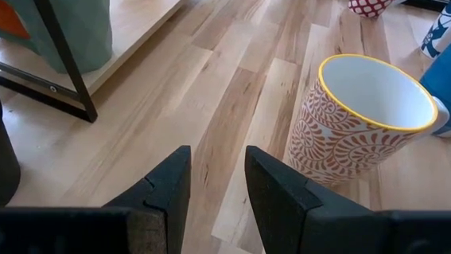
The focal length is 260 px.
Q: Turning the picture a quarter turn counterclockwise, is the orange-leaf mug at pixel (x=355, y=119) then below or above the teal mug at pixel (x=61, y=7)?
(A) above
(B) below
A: (A)
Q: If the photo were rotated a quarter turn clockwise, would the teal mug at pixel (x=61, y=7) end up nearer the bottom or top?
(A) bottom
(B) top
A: (B)
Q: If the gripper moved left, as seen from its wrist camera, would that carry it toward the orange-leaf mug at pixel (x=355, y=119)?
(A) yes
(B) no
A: (B)
